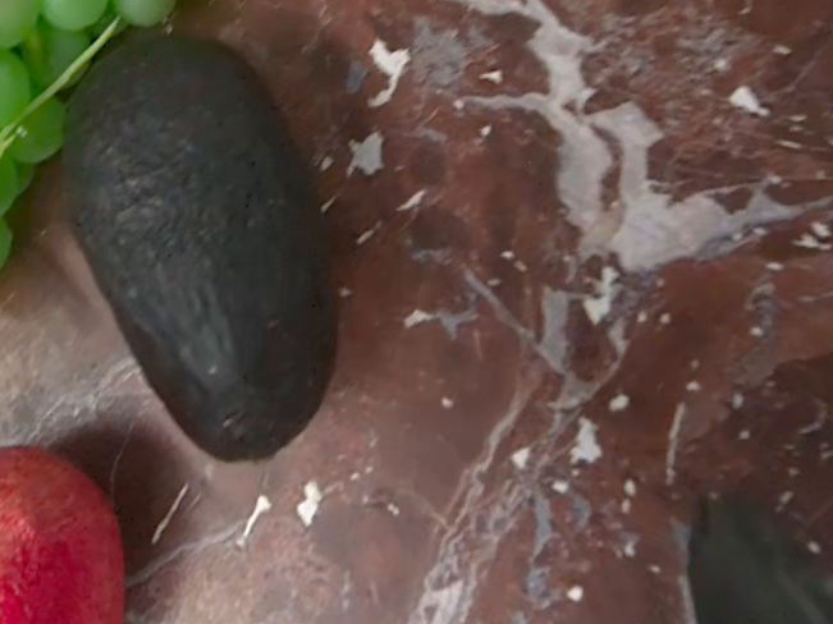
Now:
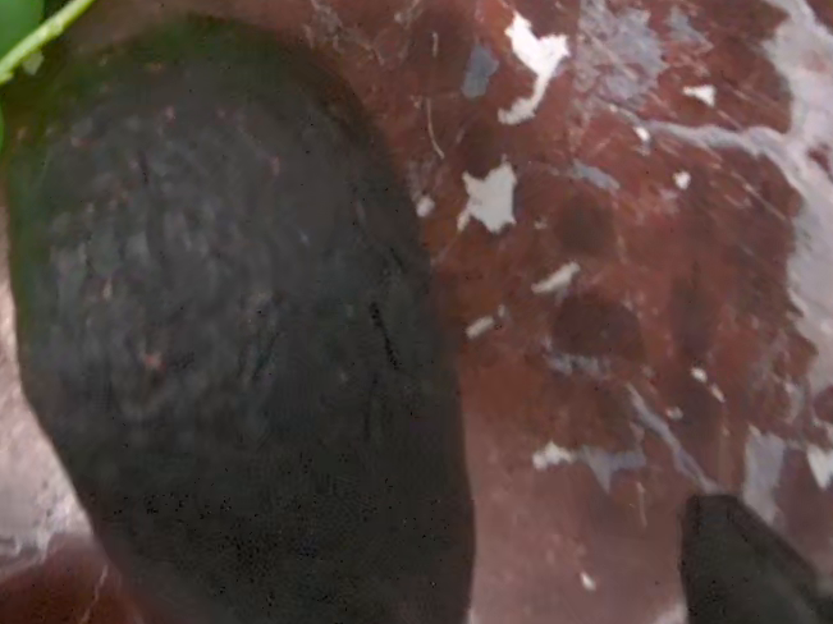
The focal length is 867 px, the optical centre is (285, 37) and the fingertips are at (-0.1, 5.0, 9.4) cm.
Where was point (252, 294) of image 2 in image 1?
[183, 145]
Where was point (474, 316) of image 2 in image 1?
[361, 229]
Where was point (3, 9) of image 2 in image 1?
[64, 47]
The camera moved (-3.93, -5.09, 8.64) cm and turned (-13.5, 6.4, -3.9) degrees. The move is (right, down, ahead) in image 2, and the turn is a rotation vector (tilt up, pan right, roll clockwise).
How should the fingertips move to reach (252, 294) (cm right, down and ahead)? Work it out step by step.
Same point in image 1: (183, 145)
Lens distortion: small
With the camera's turn undone = (183, 145) rotated by (13.5, -6.4, 3.9) degrees = (83, -71)
Disparity in y = -71 - 294 = -365 px
Pixels from centre = -71 - 37 = -108 px
Depth = (focal length × move down - pixels from centre × move ahead) / disparity = (867 × (-5.09) - (-108) × 8.64) / (-365) = (-4413.03 - (-933.12)) / (-365) = -3479.91 / (-365) = 9.5 cm
Right of the camera ≈ -0.4 cm
Down from the camera ≈ 2.6 cm
From the fingertips = (right, down, depth) - fingertips = (-0.4, 2.6, 9.5) - (-0.1, 5.0, 9.4) = (-0.3, -2.4, 0.1) cm
Is that point where the fingertips would close? no
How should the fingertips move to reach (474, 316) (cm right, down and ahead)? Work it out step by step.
Same point in image 1: (361, 229)
Lens distortion: small
With the camera's turn undone = (361, 229) rotated by (13.5, -6.4, 3.9) degrees = (257, 23)
Disparity in y = 23 - 316 = -293 px
Pixels from centre = 23 - 37 = -14 px
Depth = (focal length × move down - pixels from centre × move ahead) / disparity = (867 × (-5.09) - (-14) × 8.64) / (-293) = (-4413.03 - (-120.96)) / (-293) = -4292.07 / (-293) = 14.6 cm
Right of the camera ≈ 3.2 cm
Down from the camera ≈ 4.4 cm
From the fingertips = (right, down, depth) - fingertips = (3.2, 4.4, 14.6) - (-0.1, 5.0, 9.4) = (3.3, -0.6, 5.2) cm
Is that point where the fingertips would close? no
